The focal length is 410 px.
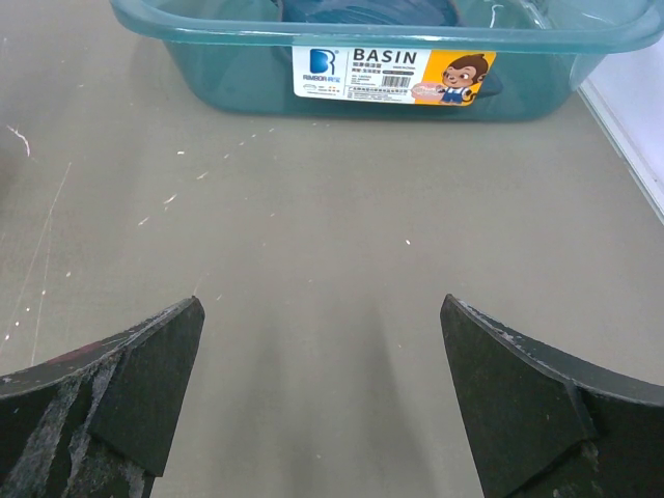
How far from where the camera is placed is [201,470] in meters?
0.187

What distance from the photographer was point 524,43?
0.770 ft

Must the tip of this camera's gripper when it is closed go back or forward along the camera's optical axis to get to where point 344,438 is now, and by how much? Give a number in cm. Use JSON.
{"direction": "forward", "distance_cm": 4.7}

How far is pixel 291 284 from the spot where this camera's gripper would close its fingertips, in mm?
91

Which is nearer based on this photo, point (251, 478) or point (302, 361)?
point (251, 478)

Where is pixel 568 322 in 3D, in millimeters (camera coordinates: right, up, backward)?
(134, -39, -228)

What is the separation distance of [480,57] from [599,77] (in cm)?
15.5

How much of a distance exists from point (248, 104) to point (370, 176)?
0.107 metres

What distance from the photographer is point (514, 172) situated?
285 millimetres

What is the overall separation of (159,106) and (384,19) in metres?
0.194

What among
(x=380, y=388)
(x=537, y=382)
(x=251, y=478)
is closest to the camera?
(x=537, y=382)

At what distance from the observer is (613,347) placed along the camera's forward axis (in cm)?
22.1

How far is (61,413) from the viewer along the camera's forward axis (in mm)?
70

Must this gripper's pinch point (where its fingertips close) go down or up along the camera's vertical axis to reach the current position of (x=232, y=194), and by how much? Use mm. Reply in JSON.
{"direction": "up", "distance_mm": 59}

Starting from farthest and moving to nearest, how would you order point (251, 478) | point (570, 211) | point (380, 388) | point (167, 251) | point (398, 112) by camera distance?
1. point (398, 112)
2. point (570, 211)
3. point (167, 251)
4. point (380, 388)
5. point (251, 478)

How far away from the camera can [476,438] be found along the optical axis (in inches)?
4.61

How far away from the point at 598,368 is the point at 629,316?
18.2 centimetres

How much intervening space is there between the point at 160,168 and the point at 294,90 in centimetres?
10.7

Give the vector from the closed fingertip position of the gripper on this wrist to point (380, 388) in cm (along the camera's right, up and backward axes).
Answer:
(2.8, -5.0, -5.9)

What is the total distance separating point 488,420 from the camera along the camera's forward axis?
109 millimetres

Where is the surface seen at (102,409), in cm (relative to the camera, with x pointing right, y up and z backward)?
(-4.7, -3.2, -8.3)

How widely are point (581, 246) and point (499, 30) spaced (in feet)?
0.462

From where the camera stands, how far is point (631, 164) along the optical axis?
291 mm

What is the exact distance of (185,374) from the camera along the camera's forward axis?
13.3 cm

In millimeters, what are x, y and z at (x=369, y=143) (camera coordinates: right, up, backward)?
(28, 79, -297)

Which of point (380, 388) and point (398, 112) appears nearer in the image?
point (380, 388)
